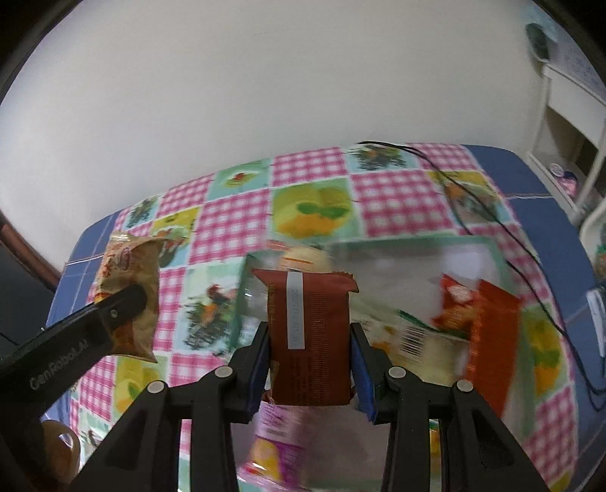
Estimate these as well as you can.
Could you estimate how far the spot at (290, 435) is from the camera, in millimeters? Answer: About 141 millimeters.
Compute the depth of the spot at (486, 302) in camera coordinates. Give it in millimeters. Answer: About 145 millimeters.
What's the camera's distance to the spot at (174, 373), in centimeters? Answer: About 22.4 centimeters.
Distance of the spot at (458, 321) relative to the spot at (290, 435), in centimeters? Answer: About 15.7 centimeters.
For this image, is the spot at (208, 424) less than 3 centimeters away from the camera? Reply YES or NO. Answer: NO.
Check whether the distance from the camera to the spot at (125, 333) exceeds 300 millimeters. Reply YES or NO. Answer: NO.
